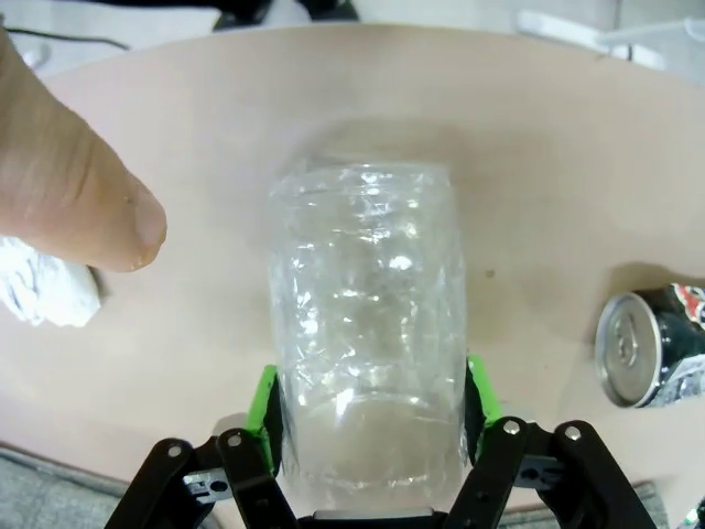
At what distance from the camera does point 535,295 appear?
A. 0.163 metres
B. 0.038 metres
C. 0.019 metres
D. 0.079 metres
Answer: A.
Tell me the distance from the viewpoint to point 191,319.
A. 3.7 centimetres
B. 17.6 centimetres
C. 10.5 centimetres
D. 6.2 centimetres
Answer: B.
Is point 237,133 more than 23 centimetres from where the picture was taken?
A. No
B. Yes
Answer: A.
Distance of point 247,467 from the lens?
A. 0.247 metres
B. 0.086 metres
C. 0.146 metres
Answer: B.
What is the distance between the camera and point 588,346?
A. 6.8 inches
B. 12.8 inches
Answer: A.
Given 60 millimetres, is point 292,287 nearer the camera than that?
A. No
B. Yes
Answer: A.
